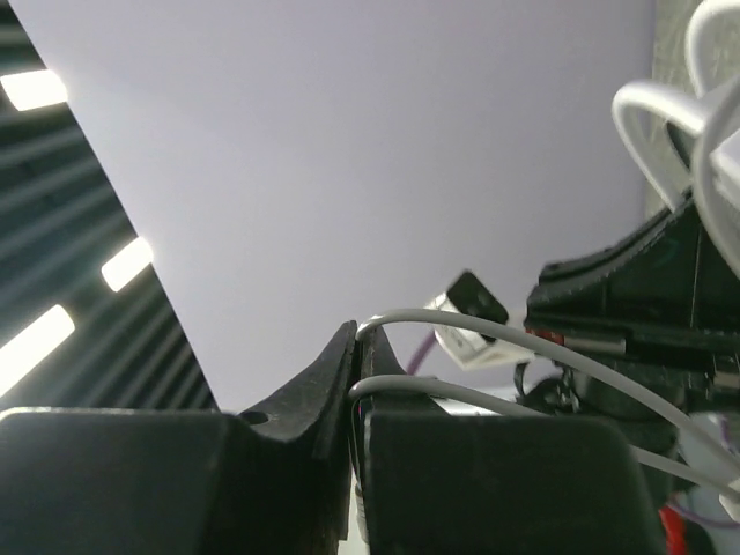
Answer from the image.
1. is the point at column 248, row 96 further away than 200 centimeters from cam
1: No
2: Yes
1: No
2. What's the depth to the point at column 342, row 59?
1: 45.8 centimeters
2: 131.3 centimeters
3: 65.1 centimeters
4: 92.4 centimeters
3: 65.1 centimeters
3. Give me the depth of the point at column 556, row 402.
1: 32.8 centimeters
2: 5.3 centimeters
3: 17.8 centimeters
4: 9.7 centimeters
1: 32.8 centimeters
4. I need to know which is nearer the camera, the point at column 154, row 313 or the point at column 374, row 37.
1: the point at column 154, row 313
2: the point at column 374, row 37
2: the point at column 374, row 37
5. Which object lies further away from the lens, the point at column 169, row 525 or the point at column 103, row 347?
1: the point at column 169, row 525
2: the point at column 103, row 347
2: the point at column 103, row 347
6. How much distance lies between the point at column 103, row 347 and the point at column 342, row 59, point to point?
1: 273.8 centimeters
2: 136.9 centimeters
1: 273.8 centimeters
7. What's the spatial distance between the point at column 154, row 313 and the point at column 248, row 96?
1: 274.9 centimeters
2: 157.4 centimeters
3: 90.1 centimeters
1: 274.9 centimeters
